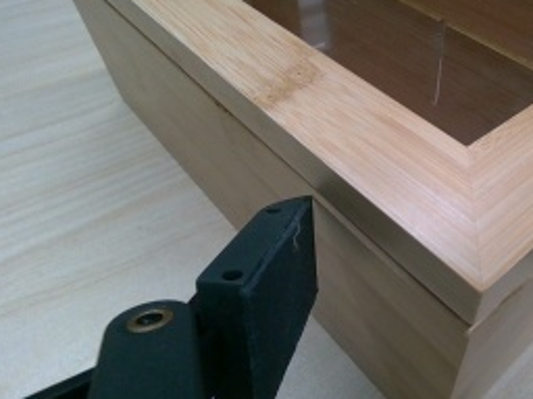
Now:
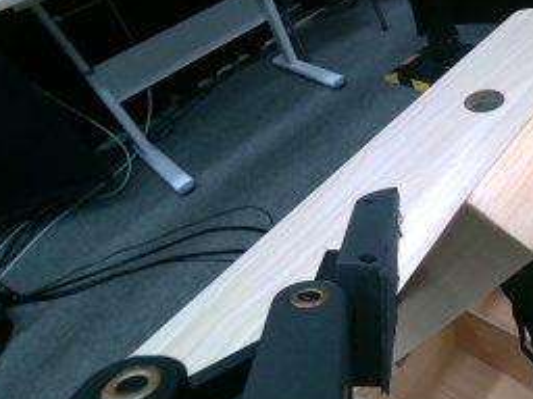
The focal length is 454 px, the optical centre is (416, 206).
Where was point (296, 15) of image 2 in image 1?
out of view
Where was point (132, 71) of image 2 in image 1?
out of view
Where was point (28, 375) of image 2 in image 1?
out of view
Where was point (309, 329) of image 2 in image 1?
on the gripper
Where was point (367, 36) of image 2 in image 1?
out of view
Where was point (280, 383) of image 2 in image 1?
on the gripper
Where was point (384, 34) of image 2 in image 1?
out of view
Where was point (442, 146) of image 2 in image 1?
out of view
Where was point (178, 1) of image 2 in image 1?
out of view
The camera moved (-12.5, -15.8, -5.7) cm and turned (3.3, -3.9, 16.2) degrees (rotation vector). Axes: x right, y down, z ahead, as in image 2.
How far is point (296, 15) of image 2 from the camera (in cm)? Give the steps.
Same point in image 1: out of view, so can't triangulate
Depth by eye ~ 253.0 cm
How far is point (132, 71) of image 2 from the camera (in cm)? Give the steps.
Same point in image 1: out of view, so can't triangulate
Depth by eye ~ 168.5 cm
